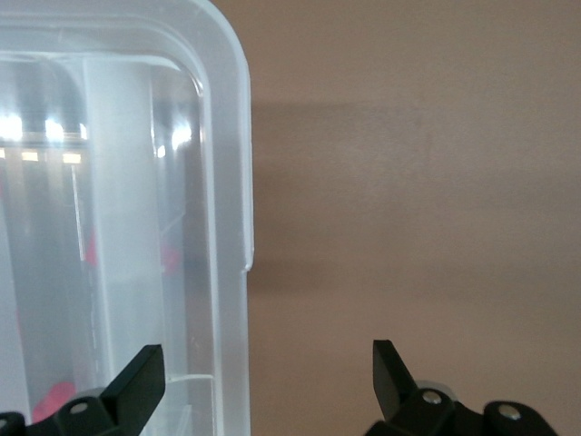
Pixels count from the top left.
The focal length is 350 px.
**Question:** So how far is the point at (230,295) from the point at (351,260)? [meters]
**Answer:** 0.115 m

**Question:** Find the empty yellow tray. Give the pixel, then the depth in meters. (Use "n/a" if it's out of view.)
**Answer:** n/a

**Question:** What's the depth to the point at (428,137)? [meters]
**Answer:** 0.304 m

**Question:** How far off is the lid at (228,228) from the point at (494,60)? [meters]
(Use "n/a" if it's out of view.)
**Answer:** 0.269 m

